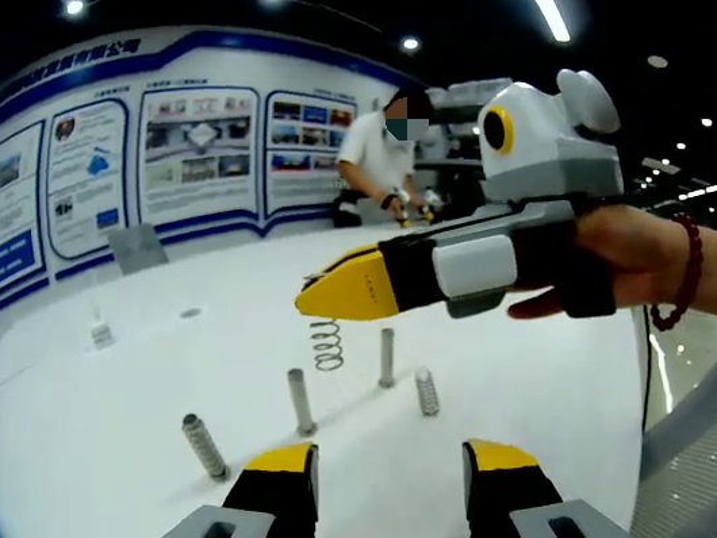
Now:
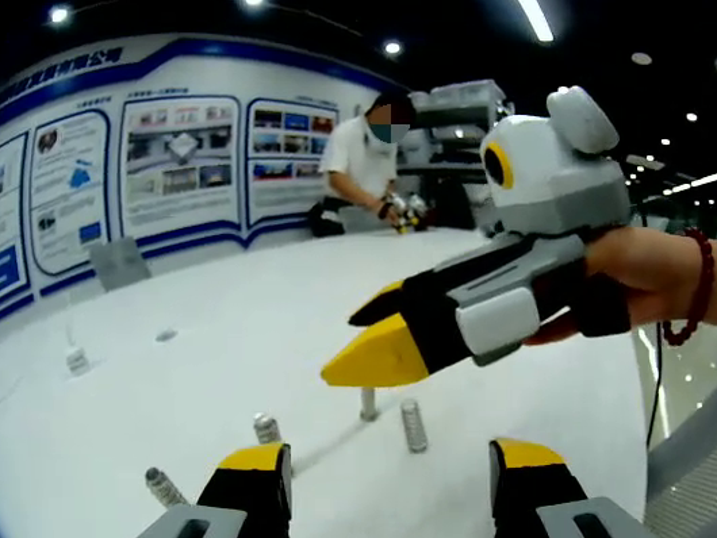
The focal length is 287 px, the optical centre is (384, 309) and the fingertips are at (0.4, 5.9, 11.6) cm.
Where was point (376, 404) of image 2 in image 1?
[394, 374]
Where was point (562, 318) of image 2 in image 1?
[549, 294]
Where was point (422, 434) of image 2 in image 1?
[435, 399]
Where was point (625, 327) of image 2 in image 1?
[611, 308]
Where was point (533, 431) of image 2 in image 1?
[536, 403]
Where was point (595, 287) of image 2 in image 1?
[582, 260]
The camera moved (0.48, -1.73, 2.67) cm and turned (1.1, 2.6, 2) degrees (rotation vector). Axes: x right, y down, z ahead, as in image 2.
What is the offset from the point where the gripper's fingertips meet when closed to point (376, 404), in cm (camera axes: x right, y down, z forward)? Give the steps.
In image 1: (394, 374)
Lens distortion: too large to triangulate
Depth by eye ~ 25.7 cm
Right of the camera ~ -0.7 cm
Down from the camera ~ 8.9 cm
From the fingertips = (right, down, depth) - fingertips = (-0.7, 8.9, 25.7) - (0.4, 5.9, 11.6) = (-1.1, 3.0, 14.1) cm
Between the fingers? no
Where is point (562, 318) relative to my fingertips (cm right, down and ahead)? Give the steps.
In image 1: (549, 294)
Lens distortion: too large to triangulate
Depth by eye ~ 15.3 cm
Right of the camera ~ 11.0 cm
Down from the camera ~ 0.5 cm
From the fingertips = (right, down, depth) - fingertips = (11.0, 0.5, 15.3) - (0.4, 5.9, 11.6) = (10.6, -5.4, 3.7) cm
Between the fingers? no
